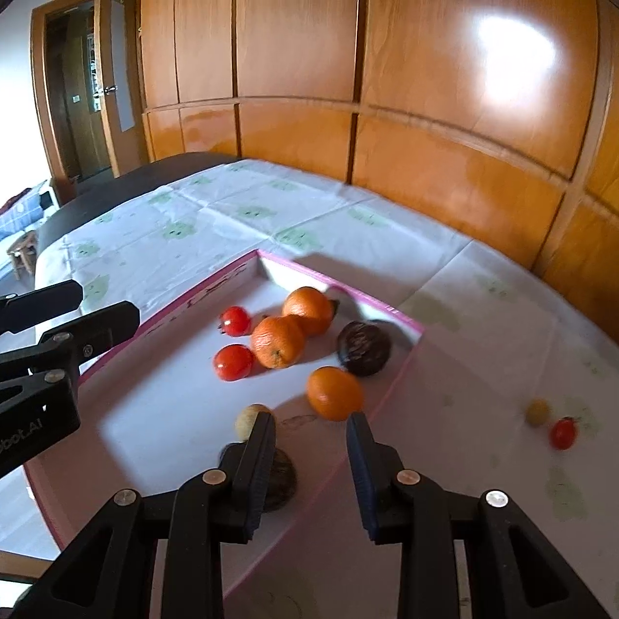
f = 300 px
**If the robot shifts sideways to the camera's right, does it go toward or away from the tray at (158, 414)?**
away from

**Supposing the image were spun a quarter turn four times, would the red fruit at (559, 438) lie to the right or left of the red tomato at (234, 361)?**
right

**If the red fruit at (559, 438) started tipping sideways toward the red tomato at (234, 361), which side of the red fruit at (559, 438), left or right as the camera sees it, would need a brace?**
left

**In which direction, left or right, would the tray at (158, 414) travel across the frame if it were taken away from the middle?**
left

